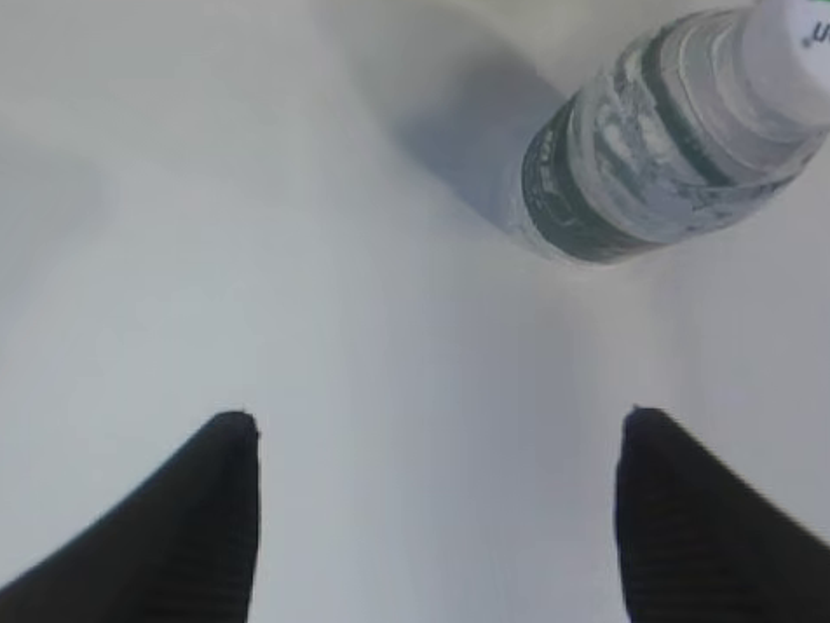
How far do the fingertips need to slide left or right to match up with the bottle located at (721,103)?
6.4 cm right.
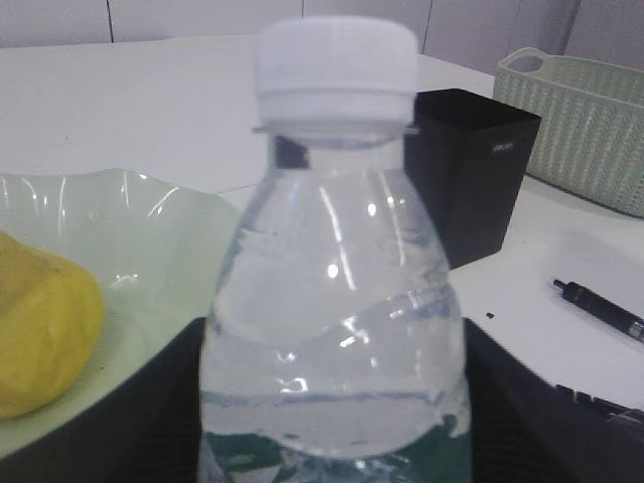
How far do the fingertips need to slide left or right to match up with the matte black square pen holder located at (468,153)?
8.0 cm right.
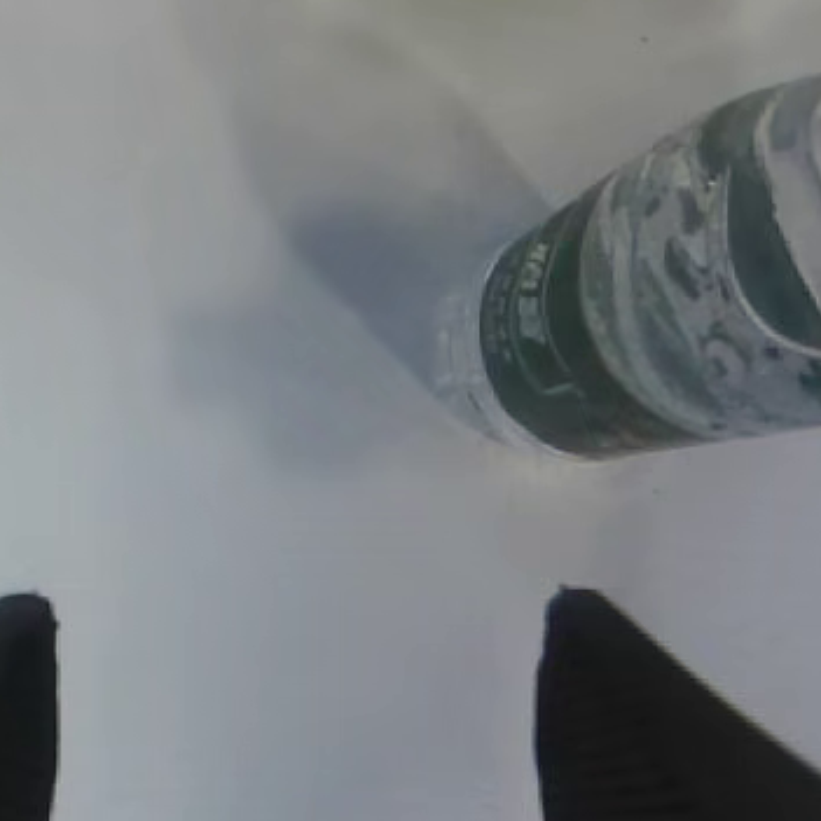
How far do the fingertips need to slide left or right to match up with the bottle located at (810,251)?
7.6 cm right.
